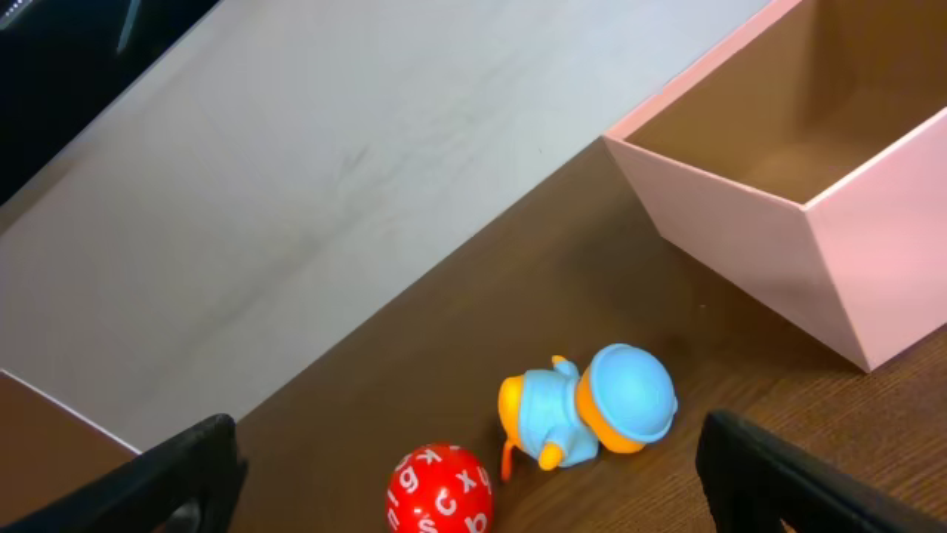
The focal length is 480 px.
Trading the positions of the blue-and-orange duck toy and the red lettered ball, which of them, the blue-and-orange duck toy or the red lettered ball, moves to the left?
the blue-and-orange duck toy
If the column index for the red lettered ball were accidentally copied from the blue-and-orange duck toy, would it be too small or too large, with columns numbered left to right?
too large
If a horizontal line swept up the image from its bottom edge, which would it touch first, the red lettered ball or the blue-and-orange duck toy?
the red lettered ball
